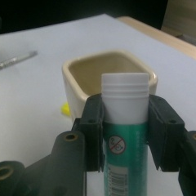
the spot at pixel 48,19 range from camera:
77 cm
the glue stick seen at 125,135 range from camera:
9 cm
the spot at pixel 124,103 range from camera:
9 cm
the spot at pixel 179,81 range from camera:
33 cm
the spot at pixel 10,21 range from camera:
69 cm
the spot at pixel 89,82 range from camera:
22 cm
